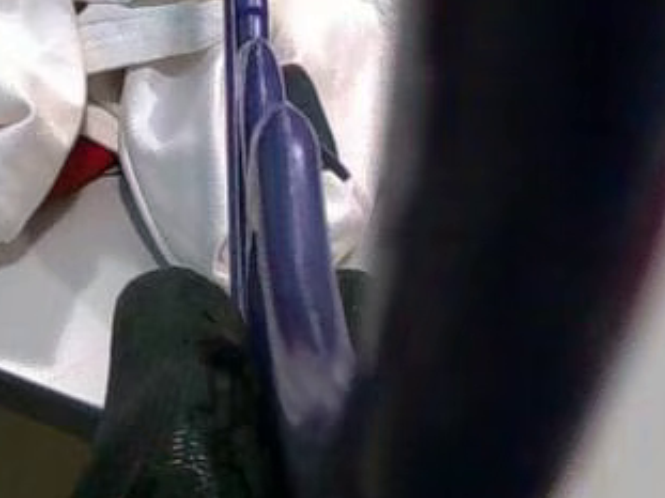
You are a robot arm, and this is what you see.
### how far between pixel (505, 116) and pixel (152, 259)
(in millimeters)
226 millimeters

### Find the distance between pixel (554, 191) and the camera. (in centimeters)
6.3 centimeters

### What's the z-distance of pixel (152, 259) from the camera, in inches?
10.9 inches

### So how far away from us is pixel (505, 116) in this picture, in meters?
0.063 meters

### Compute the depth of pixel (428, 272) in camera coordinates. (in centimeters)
6.9 centimeters

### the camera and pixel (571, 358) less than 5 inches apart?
yes

